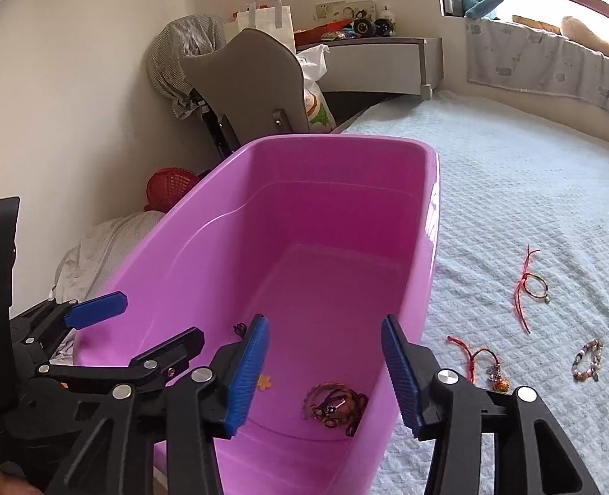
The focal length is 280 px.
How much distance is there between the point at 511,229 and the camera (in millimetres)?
389

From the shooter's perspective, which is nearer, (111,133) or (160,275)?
(160,275)

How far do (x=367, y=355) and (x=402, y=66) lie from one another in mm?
859

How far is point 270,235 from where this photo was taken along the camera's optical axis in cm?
42.2

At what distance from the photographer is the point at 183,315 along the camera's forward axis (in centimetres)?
28.8

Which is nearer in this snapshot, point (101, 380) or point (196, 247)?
point (101, 380)

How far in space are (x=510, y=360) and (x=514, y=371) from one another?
1.6 cm

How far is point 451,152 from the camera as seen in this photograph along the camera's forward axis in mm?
595

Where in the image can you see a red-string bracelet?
[533,287]

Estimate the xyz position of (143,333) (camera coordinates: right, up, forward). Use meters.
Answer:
(-0.165, -0.084, 0.238)

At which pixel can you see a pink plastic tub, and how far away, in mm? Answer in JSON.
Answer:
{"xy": [432, 240], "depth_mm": 173}

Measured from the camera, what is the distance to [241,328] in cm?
36.1

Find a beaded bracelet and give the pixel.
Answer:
[588, 358]

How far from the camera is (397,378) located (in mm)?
86

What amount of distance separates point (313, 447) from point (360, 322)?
0.167 m

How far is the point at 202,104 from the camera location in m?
0.972

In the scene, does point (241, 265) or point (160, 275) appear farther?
point (241, 265)

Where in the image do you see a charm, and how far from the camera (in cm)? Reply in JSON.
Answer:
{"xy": [485, 365], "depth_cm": 25.8}

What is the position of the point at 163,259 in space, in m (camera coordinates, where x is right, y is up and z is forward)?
(-0.146, -0.012, 0.261)

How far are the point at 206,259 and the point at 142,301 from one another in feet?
0.321

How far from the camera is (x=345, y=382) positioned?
288 mm
